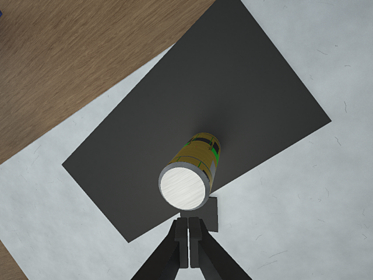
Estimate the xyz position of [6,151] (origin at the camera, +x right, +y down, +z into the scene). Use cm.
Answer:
(-176.5, 11.7, 181.9)

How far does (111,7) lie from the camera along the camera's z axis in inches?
47.32

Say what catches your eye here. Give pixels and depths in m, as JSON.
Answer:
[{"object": "tile", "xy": [205, 214], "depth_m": 0.332}, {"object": "can", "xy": [191, 173], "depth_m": 0.172}]

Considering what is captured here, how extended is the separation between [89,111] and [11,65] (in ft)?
5.997

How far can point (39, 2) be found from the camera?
51.99 inches

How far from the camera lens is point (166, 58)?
28.3 cm

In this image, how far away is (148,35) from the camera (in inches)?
46.74

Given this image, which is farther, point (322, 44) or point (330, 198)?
point (330, 198)

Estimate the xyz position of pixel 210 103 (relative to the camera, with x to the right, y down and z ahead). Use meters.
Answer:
(0.036, -0.057, 0.283)

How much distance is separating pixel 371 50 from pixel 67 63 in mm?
1682

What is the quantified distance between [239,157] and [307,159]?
0.309 ft

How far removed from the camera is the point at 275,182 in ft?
0.958

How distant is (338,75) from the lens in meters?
0.236

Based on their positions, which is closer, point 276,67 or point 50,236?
point 276,67

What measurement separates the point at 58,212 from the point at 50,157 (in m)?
0.140

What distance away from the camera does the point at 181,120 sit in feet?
0.992

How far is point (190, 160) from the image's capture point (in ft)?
0.592

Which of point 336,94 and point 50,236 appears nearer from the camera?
point 336,94
